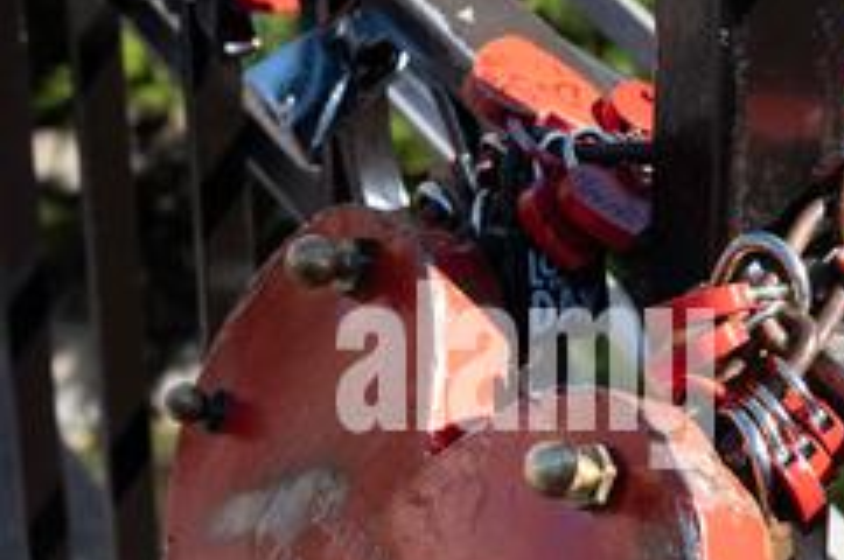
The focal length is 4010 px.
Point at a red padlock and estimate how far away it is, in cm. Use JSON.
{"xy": [530, 89], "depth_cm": 133.2}
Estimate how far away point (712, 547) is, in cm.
112.5
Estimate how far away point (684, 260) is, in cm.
127.2
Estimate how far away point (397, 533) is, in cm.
125.6
